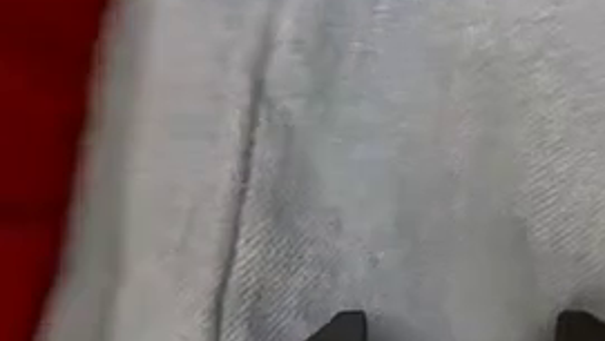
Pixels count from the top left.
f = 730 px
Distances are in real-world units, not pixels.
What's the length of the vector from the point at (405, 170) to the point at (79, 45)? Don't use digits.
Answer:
Sixty-eight millimetres.
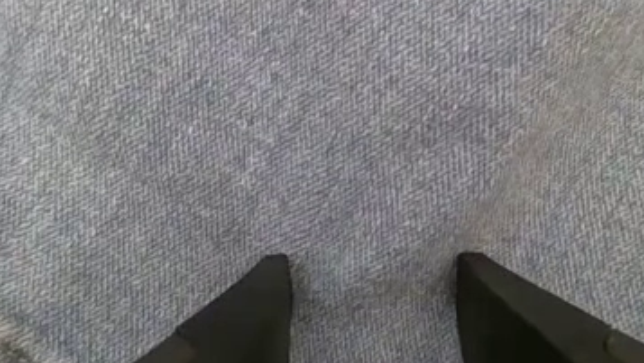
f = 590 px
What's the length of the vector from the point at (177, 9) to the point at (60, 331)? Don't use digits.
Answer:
Sixty-three millimetres.
